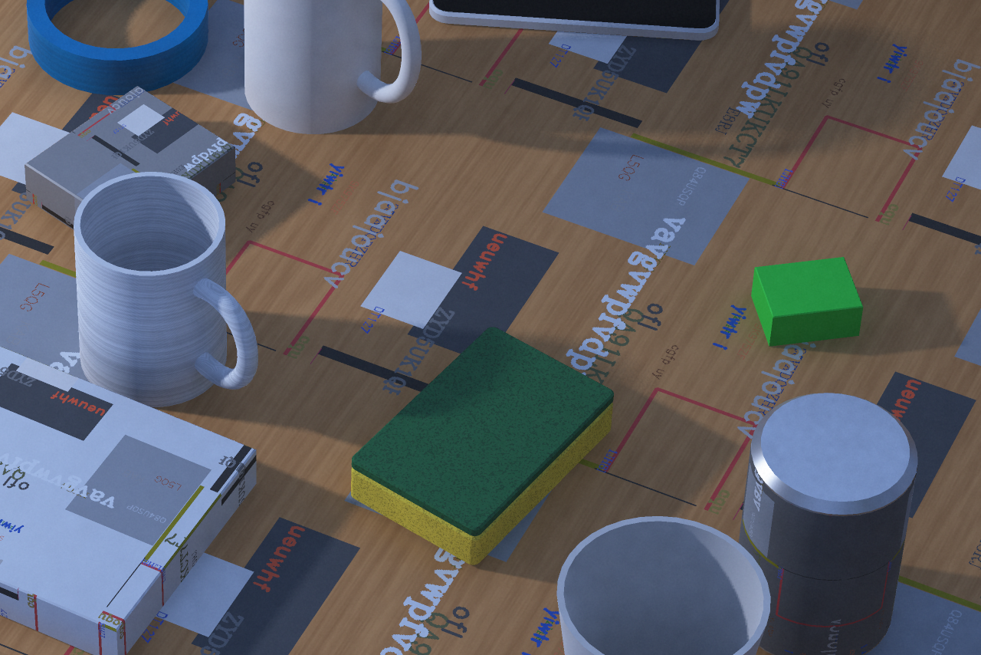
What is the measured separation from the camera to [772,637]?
1.789m

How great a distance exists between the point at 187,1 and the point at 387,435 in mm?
342

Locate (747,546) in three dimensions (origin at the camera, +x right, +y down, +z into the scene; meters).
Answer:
(0.115, 0.098, 1.772)

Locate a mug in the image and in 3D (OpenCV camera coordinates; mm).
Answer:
(157, 291), at (-155, -17, 1842)

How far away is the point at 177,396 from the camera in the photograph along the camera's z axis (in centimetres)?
189.5

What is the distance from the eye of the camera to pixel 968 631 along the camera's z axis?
71.51 inches

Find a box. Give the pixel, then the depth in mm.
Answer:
[126, 150], 1987 mm

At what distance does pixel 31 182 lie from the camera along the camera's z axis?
1.983m

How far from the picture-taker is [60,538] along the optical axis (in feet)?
5.911

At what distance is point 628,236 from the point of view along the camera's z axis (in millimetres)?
1994

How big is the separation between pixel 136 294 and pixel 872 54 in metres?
0.469

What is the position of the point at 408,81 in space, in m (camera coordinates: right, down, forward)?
(-0.041, -0.124, 1.997)

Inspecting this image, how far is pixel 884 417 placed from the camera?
1758 millimetres

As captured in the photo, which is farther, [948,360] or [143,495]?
[948,360]

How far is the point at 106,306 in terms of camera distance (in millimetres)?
1856

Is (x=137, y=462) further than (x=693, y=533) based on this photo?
Yes

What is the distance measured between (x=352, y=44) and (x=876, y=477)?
0.419m

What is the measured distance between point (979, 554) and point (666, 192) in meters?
0.280

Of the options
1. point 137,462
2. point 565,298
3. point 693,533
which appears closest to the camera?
point 693,533
